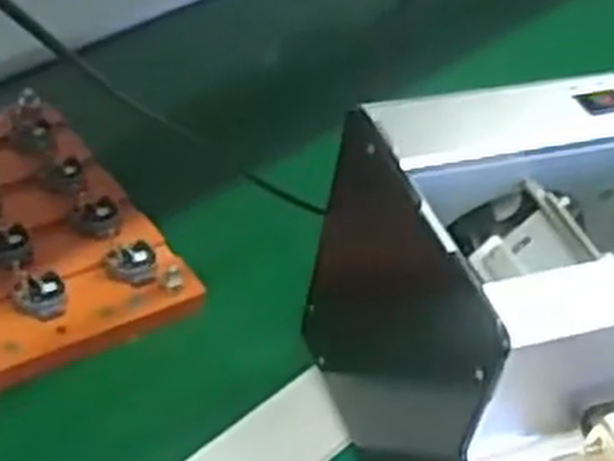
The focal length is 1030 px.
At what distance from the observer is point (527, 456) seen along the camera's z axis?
371 mm

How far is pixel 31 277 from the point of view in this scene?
1.636 ft

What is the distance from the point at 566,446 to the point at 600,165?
0.121 metres

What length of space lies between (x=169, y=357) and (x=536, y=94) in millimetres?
226

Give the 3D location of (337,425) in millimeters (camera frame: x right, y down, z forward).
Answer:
(14, 87, 457)

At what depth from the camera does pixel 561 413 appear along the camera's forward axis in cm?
38.0

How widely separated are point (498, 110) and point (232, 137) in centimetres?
86.3

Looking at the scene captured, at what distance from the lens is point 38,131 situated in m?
0.590

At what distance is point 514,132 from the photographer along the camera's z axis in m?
0.406

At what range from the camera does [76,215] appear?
54.0 centimetres

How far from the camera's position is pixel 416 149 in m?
0.392

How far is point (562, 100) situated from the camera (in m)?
0.416

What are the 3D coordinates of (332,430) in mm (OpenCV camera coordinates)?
(11, 89, 455)

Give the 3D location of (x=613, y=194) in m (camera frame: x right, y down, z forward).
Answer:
(0.130, -0.015, 0.439)

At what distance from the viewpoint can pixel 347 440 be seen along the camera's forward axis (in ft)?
1.482
